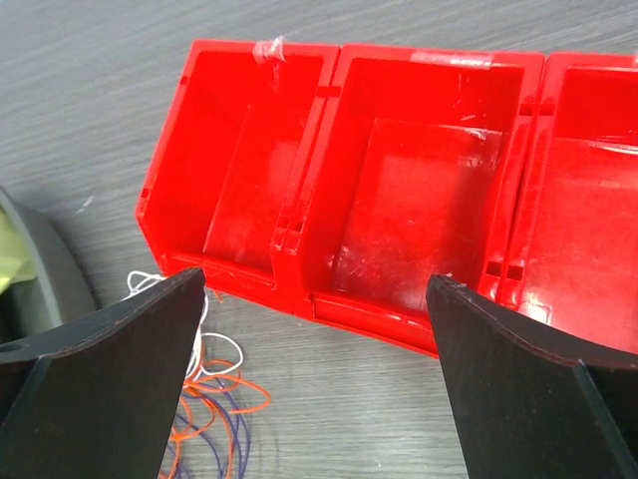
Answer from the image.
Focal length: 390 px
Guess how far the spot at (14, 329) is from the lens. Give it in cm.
39.0 cm.
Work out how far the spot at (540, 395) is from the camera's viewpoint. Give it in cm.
7.4 cm.
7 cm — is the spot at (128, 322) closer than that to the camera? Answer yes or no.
No.
